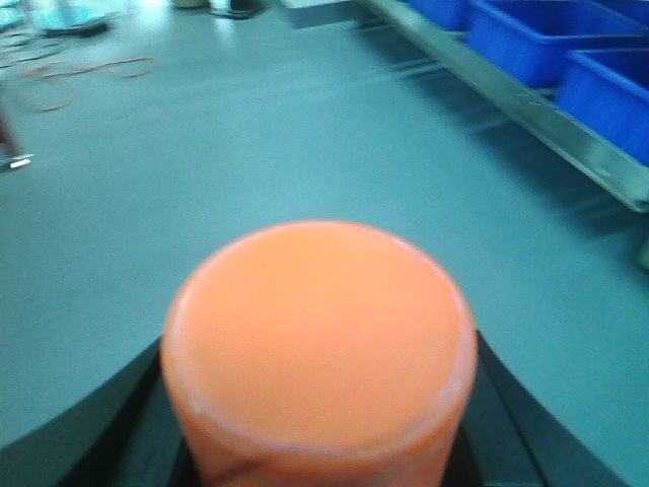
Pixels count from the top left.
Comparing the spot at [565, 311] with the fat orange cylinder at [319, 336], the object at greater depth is the spot at [565, 311].
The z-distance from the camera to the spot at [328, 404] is 7 cm.
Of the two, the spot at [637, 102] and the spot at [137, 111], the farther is the spot at [137, 111].
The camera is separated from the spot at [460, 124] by 214 cm.
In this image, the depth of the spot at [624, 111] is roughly 130 cm.
